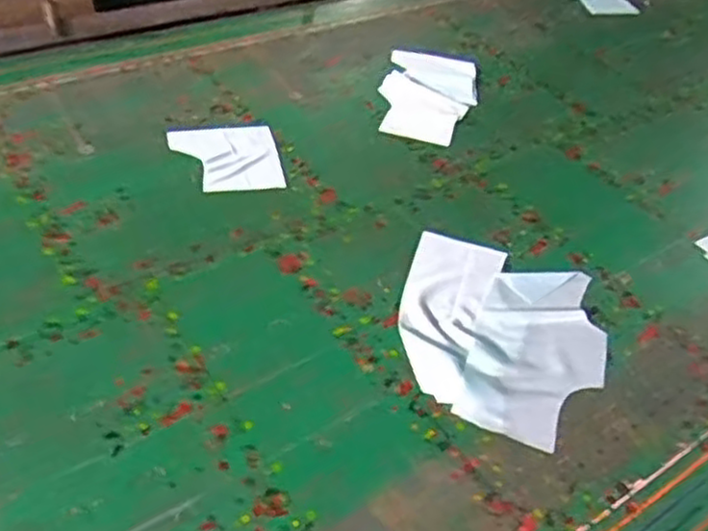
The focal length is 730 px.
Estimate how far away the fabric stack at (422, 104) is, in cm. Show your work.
Opposite edges: (377, 90), (477, 90)
Physical size ≈ 16.8 cm
Size in pixels = 477 − 377 = 100 px
Depth = focal length × physical size / size in pixels = 730 × 16.8 / 100 = 122.6 cm
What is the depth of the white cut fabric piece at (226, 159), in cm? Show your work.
Opposite edges: (168, 147), (276, 142)
Physical size ≈ 15.3 cm
Size in pixels = √((276 − 168)² + (147 − 142)²) = 108 px
Depth = focal length × physical size / size in pixels = 730 × 15.3 / 108 = 103.4 cm
